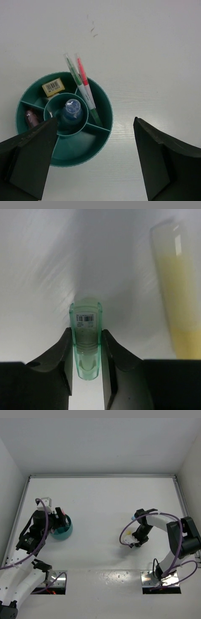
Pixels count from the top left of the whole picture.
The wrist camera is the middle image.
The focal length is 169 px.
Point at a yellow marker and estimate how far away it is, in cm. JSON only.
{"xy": [177, 299], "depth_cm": 13.1}
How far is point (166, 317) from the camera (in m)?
0.139
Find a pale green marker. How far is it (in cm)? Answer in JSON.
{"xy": [87, 318], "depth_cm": 13.3}
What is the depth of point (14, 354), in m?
0.168
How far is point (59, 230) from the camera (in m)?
0.119
